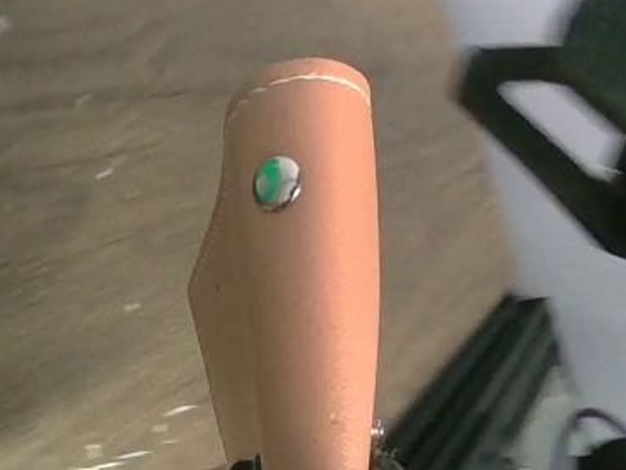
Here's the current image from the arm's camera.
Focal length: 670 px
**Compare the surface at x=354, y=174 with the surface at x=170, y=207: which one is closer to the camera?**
surface at x=354, y=174

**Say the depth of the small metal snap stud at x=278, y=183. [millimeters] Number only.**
85

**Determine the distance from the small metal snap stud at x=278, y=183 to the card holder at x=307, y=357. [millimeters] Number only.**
22

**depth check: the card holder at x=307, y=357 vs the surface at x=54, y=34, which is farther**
surface at x=54, y=34

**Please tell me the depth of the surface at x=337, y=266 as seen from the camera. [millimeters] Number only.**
85

